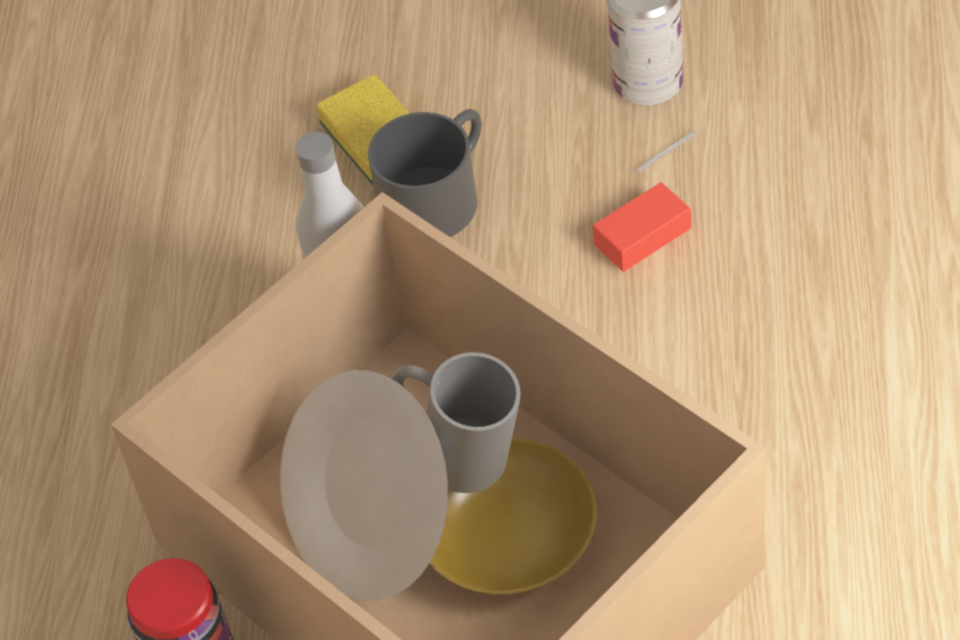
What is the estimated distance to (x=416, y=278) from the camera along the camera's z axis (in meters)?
1.912

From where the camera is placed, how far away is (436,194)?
6.590ft

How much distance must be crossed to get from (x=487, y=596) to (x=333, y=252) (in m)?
0.304

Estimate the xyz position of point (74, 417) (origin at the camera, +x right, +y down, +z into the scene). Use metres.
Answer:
(-0.351, 0.084, 1.975)

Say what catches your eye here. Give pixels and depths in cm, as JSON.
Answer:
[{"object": "bowl", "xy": [518, 524], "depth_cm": 185.7}, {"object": "plate", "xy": [364, 485], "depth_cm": 182.9}]

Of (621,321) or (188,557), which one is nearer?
(188,557)

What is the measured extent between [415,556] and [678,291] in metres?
0.374

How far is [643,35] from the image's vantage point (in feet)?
6.745

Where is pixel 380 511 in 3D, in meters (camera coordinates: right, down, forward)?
(-0.079, 0.153, 1.818)

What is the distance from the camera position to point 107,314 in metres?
2.042

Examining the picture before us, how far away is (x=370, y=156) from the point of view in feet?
6.648

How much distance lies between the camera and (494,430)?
68.83 inches

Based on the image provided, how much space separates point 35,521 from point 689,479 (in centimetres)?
55.3

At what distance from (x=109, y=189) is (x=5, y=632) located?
0.473 metres

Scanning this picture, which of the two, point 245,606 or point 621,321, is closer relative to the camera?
point 245,606

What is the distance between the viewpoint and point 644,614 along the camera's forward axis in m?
1.674

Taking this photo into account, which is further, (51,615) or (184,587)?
(51,615)

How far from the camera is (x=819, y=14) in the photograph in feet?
7.171
